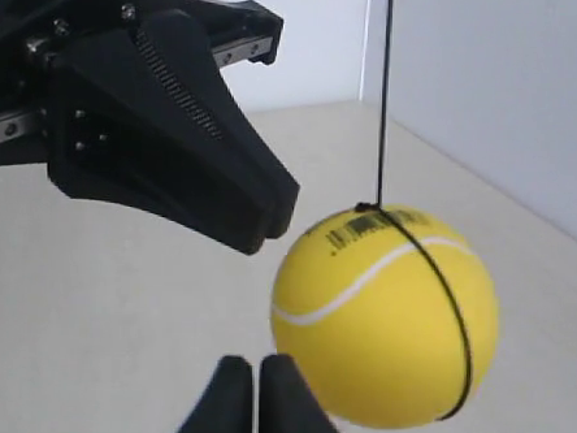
Quick one: depth of the point at (563, 63)?
About 58.6 cm.

Depth reading at the point at (126, 211)?
About 61.4 cm.

Is the point at (378, 148) more distant from the camera than 200 cm? Write 1 for yes and 0 for no.
0

Is it the case that the point at (100, 269) is closer to the camera than the point at (526, 424)? Write 1 for yes and 0 for no.
0

Measure the straight-line distance from the point at (100, 269) to the point at (378, 148).
About 40.0 cm.

